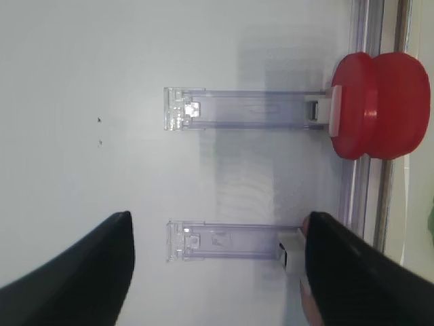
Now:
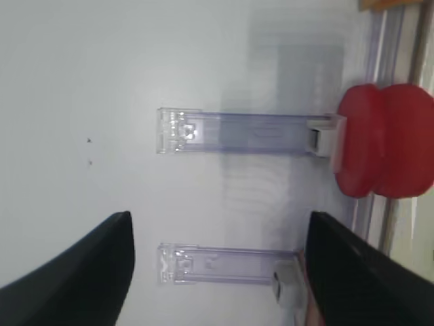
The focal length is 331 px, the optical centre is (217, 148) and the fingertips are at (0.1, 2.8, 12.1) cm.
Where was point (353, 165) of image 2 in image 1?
[349, 129]
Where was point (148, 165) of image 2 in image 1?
[156, 142]
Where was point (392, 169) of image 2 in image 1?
[386, 128]
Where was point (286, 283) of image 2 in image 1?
[292, 251]
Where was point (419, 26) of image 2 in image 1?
[400, 8]
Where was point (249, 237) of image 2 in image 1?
[252, 211]
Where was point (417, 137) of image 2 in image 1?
[408, 97]
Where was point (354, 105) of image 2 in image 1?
[348, 73]
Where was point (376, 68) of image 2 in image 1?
[364, 45]
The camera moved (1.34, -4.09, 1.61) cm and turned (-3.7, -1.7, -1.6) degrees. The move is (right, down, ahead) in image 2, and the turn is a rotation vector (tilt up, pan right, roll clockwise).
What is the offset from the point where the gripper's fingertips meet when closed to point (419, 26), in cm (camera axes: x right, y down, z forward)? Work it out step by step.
In image 1: (400, 8)
Lens distortion: small
Corrected for the turn = (400, 8) rotated by (3.7, 1.7, 1.6) degrees = (423, -15)
Shift in y = -15 − 26 = -41 px
Pixels from centre = -15 − 148 = -163 px
Depth = (focal length × move down − pixels from centre × move ahead) ÷ shift = (331 × (-4.09) − (-163) × 1.61) ÷ (-41) = (-1353.79 − (-262.43)) ÷ (-41) = -1091.36 ÷ (-41) = 26.6 cm
Right of the camera ≈ 16.0 cm
Down from the camera ≈ -9.6 cm
Offset = (right, down, depth) − fingertips = (16.0, -9.6, 26.6) − (0.1, 2.8, 12.1) = (15.9, -12.4, 14.5) cm
Is that point where the fingertips would close? no
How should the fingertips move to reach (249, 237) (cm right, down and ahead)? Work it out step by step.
In image 1: (252, 211)
Lens distortion: small
Corrected for the turn = (252, 211) rotated by (3.7, 1.7, 1.6) degrees = (260, 190)
Shift in y = 190 − 237 = -47 px
Pixels from centre = 190 − 148 = 42 px
Depth = (focal length × move down − pixels from centre × move ahead) ÷ shift = (331 × (-4.09) − 42 × 1.61) ÷ (-47) = (-1353.79 − 67.62) ÷ (-47) = -1421.41 ÷ (-47) = 30.2 cm
Right of the camera = (x − centre x) × depth ÷ focal length = (249 − 217) × 30.2 ÷ 331 = 2.9 cm
Down from the camera = (y − centre y) × depth ÷ focal length = (237 − 148) × 30.2 ÷ 331 = 8.1 cm
Offset = (right, down, depth) − fingertips = (2.9, 8.1, 30.2) − (0.1, 2.8, 12.1) = (2.8, 5.3, 18.1) cm
Is that point where the fingertips would close? no
